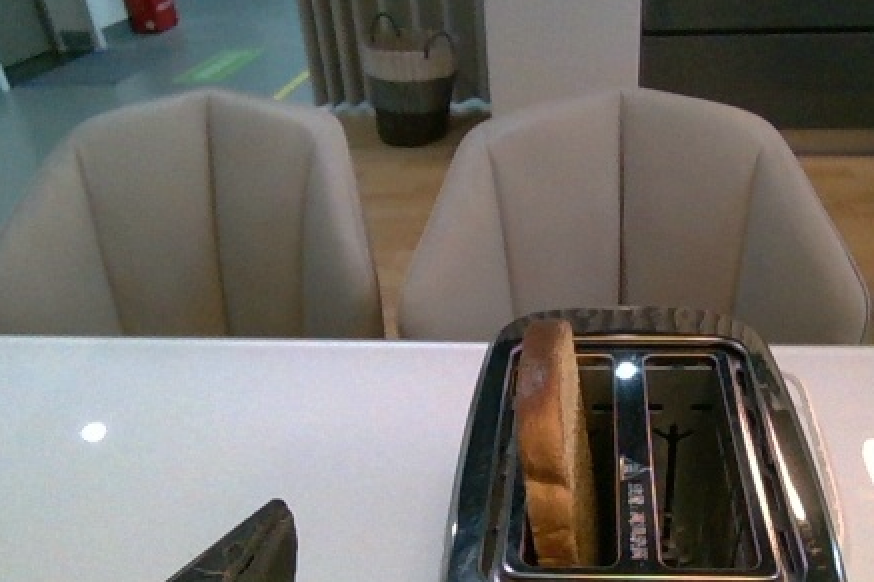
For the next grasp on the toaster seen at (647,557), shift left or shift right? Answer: Right.
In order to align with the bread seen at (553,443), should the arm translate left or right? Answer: Left.
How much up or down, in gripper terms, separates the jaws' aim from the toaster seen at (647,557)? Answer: 148 millimeters down.
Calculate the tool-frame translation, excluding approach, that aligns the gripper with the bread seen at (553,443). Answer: 10 millimeters left, then 119 millimeters down.
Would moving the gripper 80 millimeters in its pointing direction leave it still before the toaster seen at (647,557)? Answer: Yep.
